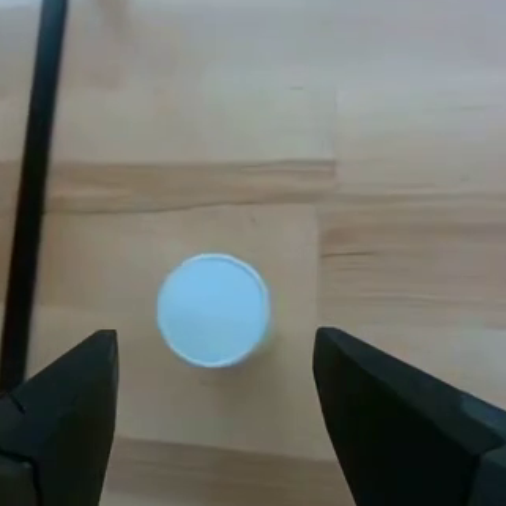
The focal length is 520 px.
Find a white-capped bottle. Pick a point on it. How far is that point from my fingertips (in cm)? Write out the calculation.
Where the fingertips would meet: at (231, 358), depth ≈ 10.9 cm
White-capped bottle: at (215, 309), depth ≈ 11.8 cm
Ahead = object depth - fingertip depth = 11.8 - 10.9 = 0.9 cm
Right of the fingertips ≈ -0.3 cm
Down from the fingertips ≈ -1.0 cm
Straight-line distance = √(ahead² + right² + down²) = √(0.9² + (-0.3)² + (-1.0)²) = 1.4 cm
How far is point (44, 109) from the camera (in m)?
0.214
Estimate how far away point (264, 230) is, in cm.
18.1
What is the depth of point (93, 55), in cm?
21.2
